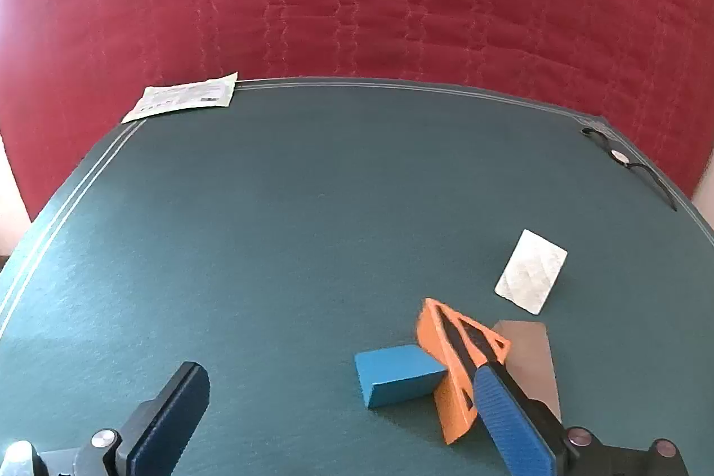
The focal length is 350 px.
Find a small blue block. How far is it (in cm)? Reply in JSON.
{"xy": [393, 375], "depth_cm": 12.3}
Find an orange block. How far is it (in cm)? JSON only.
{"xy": [459, 342], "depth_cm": 12.8}
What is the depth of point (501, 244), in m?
0.211
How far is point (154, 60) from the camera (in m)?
0.397
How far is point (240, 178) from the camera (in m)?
0.251
